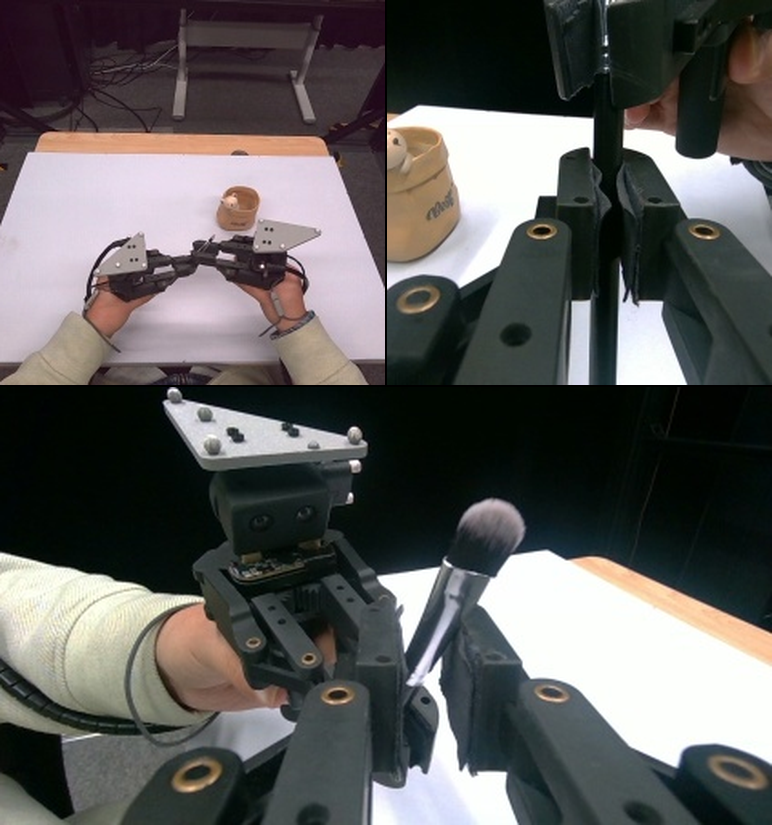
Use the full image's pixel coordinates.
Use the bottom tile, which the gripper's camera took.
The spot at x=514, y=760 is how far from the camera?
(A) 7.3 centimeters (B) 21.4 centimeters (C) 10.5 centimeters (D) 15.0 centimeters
A
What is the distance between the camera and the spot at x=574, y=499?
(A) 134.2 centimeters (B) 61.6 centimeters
A
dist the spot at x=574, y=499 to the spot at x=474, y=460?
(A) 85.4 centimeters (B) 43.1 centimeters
B
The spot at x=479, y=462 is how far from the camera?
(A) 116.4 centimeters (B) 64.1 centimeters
A
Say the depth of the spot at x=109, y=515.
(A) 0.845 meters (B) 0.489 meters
A
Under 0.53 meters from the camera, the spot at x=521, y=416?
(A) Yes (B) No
B
